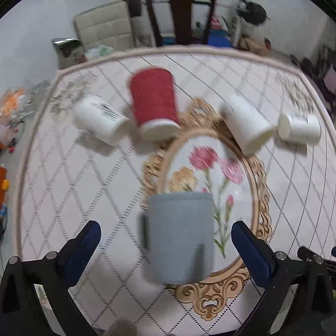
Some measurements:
Operator: How far does the camera sit from the red cup at (154, 97) in centimetres?
Robot: 22.3 cm.
Operator: Estimate the distance that separates the table at (73, 181) and the red cup at (154, 97). Answer in centimetres.
Robot: It's about 20.5 cm.
Operator: Work out how far the table at (73, 181) is from the camera's viewpoint. Answer in centimetres.
Robot: Approximately 25.6 cm.
Operator: How far is the spot at (149, 117) from me, looking through this camera in centimetres?
Robot: About 22.3 cm.
Operator: What's the camera's distance to the spot at (293, 212) in centimetres?
Robot: Roughly 21.9 cm.
Operator: I'd like the distance from the camera to the spot at (251, 107). Answer in centimetres.
Robot: The spot at (251, 107) sits about 22.7 cm away.
Operator: Give the range difference of the spot at (82, 114) relative to the spot at (185, 256). Answer in centimetres.
Robot: My estimate is 8.8 cm.
Operator: Is the gap between the camera and the spot at (274, 107) smaller than 70 cm? Write 1 for yes and 0 for no.
Robot: 1
